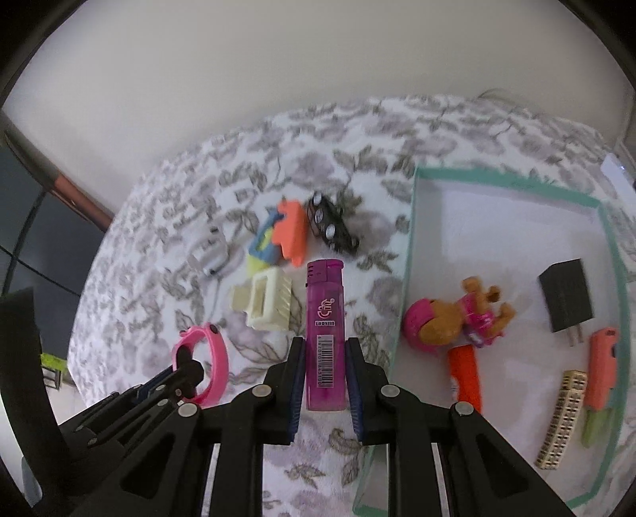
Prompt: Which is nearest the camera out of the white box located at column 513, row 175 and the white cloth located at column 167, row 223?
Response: Of the white box located at column 513, row 175 and the white cloth located at column 167, row 223, the camera is closer to the white box.

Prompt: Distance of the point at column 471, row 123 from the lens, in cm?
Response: The point at column 471, row 123 lies at roughly 24.3 centimetres from the camera.

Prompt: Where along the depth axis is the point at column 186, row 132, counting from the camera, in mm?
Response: From where the picture was taken, the point at column 186, row 132 is about 501 millimetres away.

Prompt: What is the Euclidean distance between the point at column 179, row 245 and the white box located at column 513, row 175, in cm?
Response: The distance from the point at column 179, row 245 to the white box located at column 513, row 175 is 44.1 centimetres.

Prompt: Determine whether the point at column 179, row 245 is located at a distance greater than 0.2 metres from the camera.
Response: yes

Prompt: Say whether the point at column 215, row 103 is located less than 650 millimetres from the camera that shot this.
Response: yes

